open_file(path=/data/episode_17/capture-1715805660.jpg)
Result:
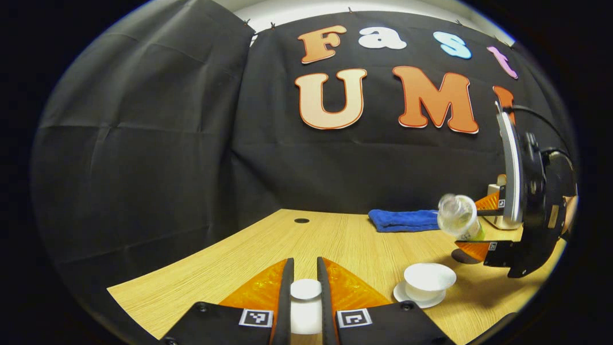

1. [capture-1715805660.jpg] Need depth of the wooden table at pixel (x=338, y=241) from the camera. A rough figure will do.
roughly 20 inches
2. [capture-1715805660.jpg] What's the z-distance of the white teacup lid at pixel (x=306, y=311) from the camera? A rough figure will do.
roughly 3 inches
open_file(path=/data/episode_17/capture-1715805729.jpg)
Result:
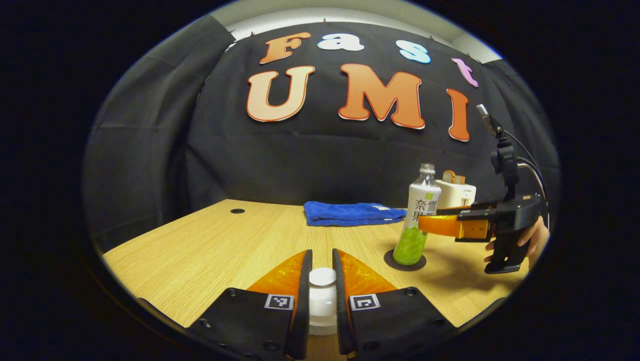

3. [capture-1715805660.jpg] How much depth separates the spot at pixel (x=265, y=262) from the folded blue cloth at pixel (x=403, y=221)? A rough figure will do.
roughly 8 inches
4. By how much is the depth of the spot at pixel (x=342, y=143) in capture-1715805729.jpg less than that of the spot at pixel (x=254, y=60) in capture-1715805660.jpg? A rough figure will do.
10 inches
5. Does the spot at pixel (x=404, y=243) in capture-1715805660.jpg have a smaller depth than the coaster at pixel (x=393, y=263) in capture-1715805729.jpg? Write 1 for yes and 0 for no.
0
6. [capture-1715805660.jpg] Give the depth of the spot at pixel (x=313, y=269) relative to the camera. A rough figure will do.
roughly 14 inches
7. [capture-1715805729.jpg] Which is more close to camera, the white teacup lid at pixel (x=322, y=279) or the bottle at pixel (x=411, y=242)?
the white teacup lid
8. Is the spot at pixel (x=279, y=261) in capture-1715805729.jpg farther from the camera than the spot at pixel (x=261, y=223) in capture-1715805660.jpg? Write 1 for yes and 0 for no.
0
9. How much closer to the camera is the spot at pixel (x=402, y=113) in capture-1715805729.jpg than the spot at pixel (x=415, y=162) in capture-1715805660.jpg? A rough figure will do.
4 inches
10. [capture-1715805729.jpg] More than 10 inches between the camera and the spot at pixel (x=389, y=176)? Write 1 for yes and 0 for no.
1
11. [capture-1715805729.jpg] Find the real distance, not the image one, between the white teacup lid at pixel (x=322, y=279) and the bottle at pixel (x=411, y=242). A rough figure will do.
roughly 10 inches
